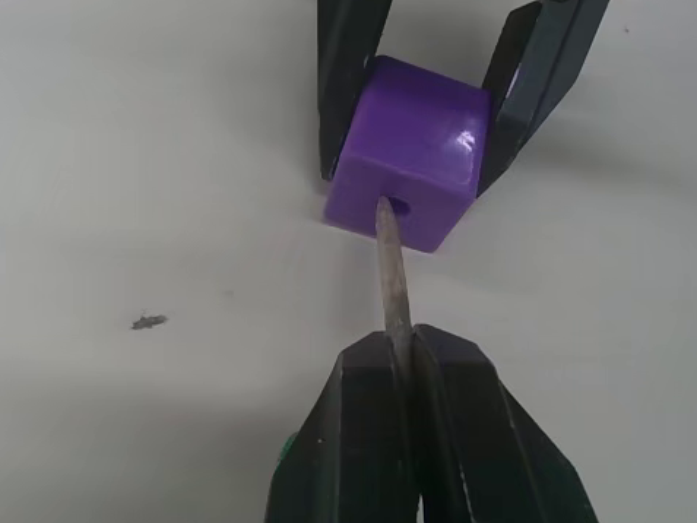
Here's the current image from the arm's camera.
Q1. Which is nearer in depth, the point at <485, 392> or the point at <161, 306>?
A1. the point at <485, 392>

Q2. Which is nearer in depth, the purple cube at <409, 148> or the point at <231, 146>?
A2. the purple cube at <409, 148>

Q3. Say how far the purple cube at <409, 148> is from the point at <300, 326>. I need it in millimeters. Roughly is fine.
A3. 46 mm

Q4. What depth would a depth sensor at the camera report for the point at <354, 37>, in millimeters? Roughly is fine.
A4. 126 mm

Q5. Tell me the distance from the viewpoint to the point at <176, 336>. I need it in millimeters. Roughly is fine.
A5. 128 mm

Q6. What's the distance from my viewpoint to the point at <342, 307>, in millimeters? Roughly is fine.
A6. 134 mm

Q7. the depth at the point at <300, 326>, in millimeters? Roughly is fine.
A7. 131 mm

